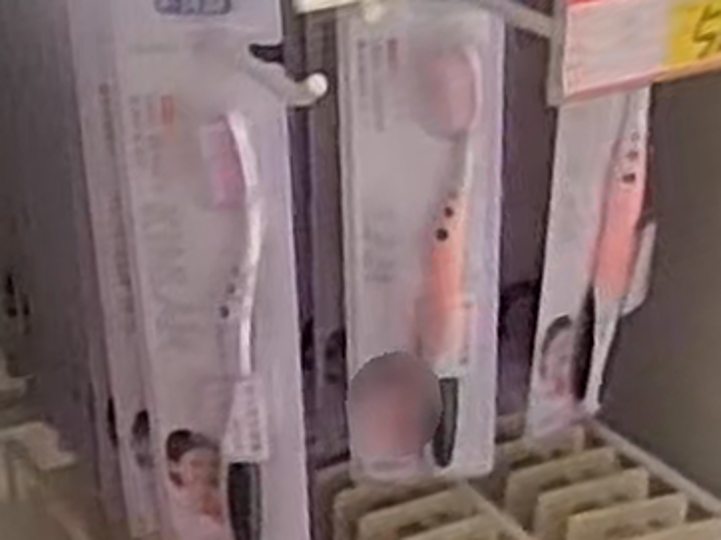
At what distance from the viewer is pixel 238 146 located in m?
0.498

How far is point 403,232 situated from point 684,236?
266 mm

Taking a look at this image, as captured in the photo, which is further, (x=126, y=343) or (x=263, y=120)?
(x=126, y=343)

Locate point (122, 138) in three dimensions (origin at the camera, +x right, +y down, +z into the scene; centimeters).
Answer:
(-7.9, -4.4, 51.6)

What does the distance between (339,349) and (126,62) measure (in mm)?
178

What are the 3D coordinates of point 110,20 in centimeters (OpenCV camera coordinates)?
(-8.1, -8.1, 50.1)

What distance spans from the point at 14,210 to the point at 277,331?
7.52 inches

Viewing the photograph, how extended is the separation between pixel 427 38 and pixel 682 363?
0.330 metres

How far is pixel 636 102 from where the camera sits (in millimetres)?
612

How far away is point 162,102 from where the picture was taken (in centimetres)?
50.3

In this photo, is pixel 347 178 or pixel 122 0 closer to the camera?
pixel 122 0

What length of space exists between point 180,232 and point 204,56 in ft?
0.214

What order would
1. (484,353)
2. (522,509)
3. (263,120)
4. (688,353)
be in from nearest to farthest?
(263,120), (484,353), (522,509), (688,353)

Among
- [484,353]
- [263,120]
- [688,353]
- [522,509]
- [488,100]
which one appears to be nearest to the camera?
[263,120]

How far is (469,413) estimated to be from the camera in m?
0.630

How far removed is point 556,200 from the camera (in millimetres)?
611

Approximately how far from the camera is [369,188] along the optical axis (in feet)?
1.894

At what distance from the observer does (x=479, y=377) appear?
0.624 metres

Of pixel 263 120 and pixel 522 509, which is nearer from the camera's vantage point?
pixel 263 120

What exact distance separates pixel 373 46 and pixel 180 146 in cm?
8.8

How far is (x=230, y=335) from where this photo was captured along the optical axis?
0.538 metres

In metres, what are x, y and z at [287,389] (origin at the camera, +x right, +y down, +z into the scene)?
(-0.026, 0.042, 0.548)

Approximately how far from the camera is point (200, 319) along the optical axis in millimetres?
545
